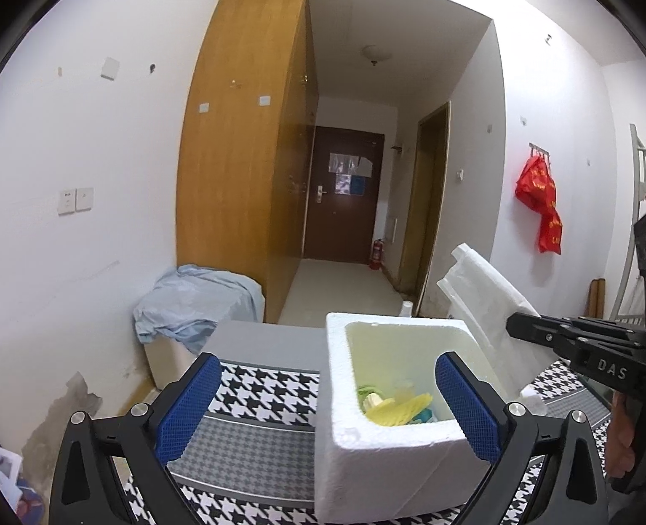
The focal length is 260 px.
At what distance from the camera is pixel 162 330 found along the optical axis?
3.113 ft

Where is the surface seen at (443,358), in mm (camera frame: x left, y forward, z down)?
(-53, 99, 42)

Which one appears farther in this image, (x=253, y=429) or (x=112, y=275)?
(x=112, y=275)

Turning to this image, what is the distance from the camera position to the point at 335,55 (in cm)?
210.5

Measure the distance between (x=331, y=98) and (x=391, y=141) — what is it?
1.150 meters

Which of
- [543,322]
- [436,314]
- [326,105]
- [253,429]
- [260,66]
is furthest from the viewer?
[326,105]

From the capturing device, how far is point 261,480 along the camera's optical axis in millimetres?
204

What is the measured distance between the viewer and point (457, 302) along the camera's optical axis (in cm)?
18.5

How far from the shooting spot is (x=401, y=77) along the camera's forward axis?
2366 mm

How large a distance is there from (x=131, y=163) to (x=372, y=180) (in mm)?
3381

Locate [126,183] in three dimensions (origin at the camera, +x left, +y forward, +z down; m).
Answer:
(0.862, 0.860, -0.363)

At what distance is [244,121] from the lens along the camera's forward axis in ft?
3.998

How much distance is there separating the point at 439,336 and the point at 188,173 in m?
1.491

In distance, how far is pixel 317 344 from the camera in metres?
0.502

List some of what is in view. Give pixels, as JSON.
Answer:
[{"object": "yellow foam net", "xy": [399, 409]}]

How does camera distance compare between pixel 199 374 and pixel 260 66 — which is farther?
pixel 260 66

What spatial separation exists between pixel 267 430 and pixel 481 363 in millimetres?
271

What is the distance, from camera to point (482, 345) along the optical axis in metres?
0.168
